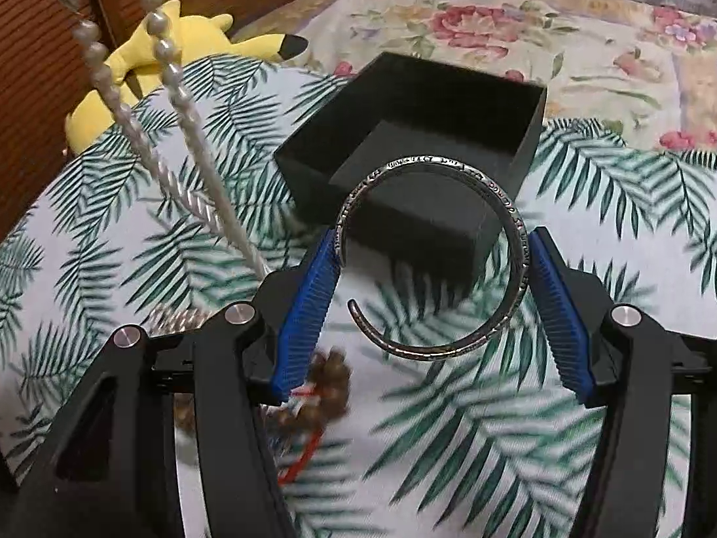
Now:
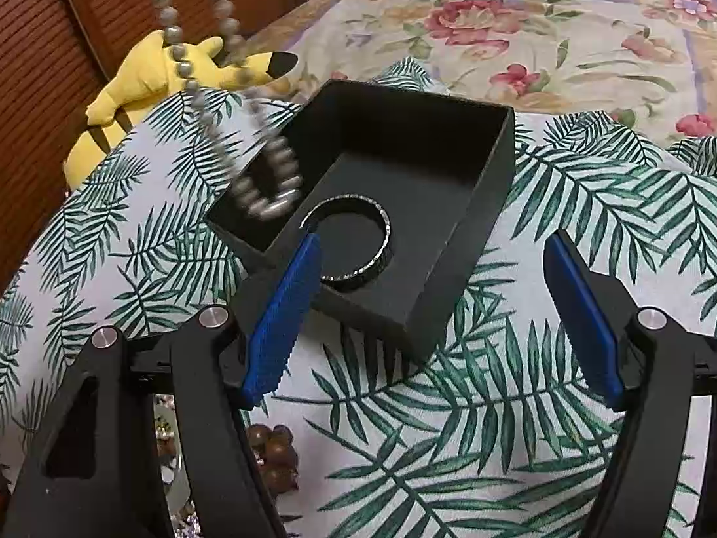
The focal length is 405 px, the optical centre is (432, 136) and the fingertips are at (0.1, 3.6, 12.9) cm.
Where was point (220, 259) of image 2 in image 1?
[266, 204]
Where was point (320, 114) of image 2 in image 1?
[372, 81]
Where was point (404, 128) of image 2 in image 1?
[448, 100]
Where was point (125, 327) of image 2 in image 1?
[157, 267]
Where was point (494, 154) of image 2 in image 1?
[532, 125]
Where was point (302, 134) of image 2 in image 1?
[356, 96]
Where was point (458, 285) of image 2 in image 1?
[495, 229]
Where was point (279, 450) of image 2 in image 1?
[336, 368]
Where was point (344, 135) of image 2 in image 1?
[386, 105]
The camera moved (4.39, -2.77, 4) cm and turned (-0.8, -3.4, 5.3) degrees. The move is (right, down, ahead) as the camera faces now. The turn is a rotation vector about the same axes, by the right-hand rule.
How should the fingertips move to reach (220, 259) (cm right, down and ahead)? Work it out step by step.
Match in image 1: (266, 204)
Lens distortion: too large to triangulate
Estimated depth ≈ 23.5 cm
Right of the camera ≈ -14.2 cm
Down from the camera ≈ 8.2 cm
Offset = (right, down, depth) - fingertips = (-14.2, 8.2, 23.5) - (0.1, 3.6, 12.9) = (-14.3, 4.6, 10.6) cm
Between the fingers? no
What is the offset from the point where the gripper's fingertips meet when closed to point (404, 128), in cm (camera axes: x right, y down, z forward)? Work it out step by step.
Match in image 1: (448, 100)
Lens distortion: small
Corrected for the turn = (448, 100) rotated by (0.8, 3.4, -5.3) degrees = (468, 92)
Shift in x = 468 - 404 = 64 px
Pixels from centre = 468 - 432 = 36 px
Depth = (focal length · move right - pixels from centre · move ahead) / shift = (405 · 4.39 - 36 · 4) / 64 = (1777.95 - 144) / 64 = 1633.95 / 64 = 25.5 cm
Right of the camera = (x - centre x) · depth / focal length = (404 - 432) · 25.5 / 405 = -1.8 cm
Down from the camera = (y - centre y) · depth / focal length = (128 - 136) · 25.5 / 405 = -0.5 cm
Offset = (right, down, depth) - fingertips = (-1.8, -0.5, 25.5) - (0.1, 3.6, 12.9) = (-1.9, -4.1, 12.6) cm
Between the fingers? no
